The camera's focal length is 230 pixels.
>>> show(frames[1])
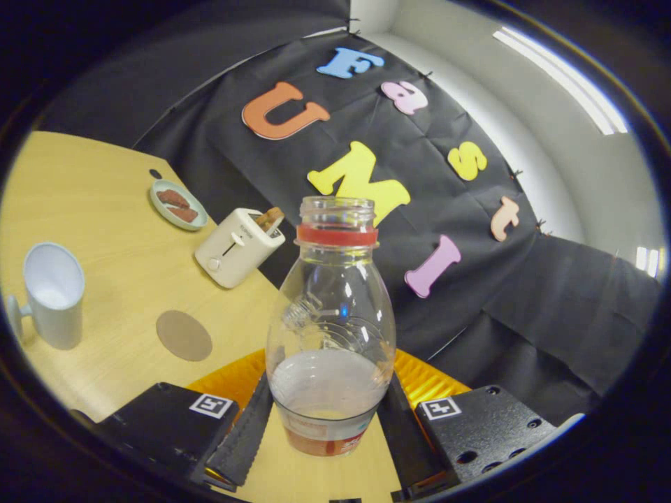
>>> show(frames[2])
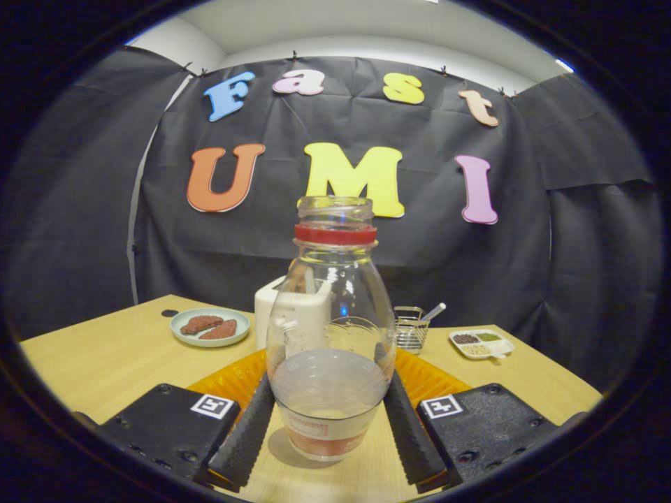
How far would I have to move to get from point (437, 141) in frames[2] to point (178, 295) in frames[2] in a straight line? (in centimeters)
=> 123.1 cm
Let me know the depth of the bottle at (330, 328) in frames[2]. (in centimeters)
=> 8.0 cm
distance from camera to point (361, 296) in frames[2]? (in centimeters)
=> 8.6 cm
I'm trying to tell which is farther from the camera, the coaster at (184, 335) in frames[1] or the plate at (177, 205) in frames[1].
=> the plate
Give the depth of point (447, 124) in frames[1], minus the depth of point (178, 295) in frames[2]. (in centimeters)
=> 11.7 cm
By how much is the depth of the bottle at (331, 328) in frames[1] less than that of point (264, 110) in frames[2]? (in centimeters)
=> 66.6 cm
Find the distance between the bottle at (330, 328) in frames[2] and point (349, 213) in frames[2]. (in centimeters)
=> 5.0 cm
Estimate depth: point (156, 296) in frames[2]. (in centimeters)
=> 76.1 cm
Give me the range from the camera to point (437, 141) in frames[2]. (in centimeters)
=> 71.1 cm
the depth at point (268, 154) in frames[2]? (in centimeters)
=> 74.1 cm
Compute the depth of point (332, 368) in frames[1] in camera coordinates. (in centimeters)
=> 8.1 cm
